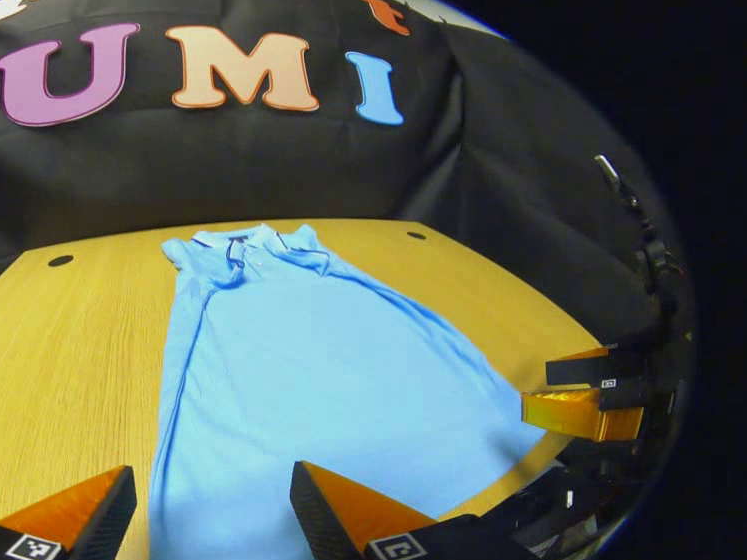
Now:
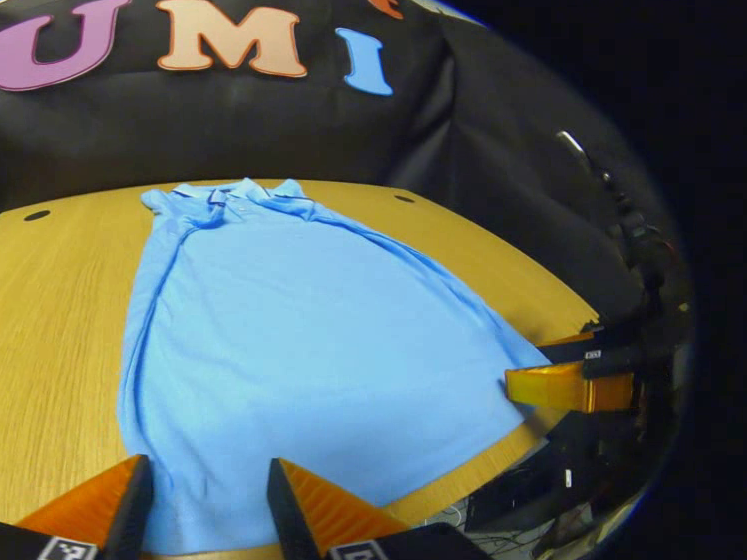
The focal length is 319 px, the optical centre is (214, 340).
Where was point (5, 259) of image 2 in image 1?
[35, 312]
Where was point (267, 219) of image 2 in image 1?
[284, 276]
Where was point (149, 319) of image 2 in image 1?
[179, 396]
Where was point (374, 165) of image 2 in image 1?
[386, 199]
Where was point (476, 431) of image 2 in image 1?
[457, 489]
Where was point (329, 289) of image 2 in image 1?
[340, 357]
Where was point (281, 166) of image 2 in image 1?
[296, 207]
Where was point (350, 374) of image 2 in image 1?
[352, 444]
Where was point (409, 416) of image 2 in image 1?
[398, 479]
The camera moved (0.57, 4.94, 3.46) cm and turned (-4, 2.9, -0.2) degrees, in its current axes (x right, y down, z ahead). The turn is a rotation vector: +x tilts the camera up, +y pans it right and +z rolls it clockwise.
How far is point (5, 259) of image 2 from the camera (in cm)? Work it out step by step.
In image 1: (35, 312)
Lens distortion: too large to triangulate
Depth ≈ 34.7 cm
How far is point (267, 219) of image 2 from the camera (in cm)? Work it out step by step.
In image 1: (284, 276)
Lens distortion: too large to triangulate
Depth ≈ 39.6 cm
